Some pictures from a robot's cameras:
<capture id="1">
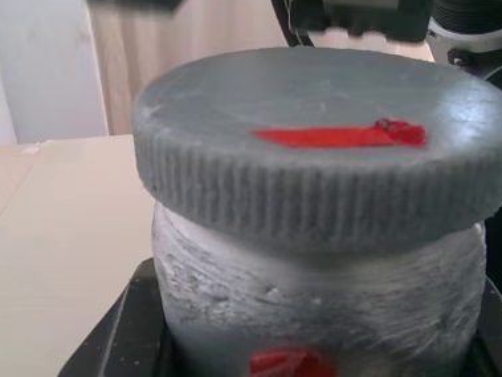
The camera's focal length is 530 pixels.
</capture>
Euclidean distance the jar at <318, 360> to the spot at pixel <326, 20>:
0.08 meters
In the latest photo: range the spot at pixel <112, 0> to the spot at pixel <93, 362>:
0.05 meters
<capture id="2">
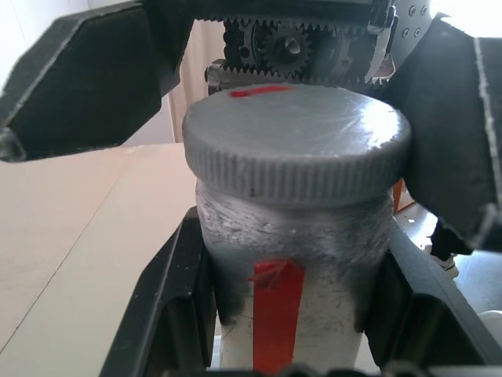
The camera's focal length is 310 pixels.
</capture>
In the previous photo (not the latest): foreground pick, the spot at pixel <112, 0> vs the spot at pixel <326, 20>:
The spot at pixel <112, 0>
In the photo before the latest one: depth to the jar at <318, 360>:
0.06 meters
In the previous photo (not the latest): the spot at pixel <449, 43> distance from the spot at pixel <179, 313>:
0.24 meters
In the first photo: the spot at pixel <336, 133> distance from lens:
0.06 meters
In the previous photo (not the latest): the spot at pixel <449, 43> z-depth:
0.26 meters
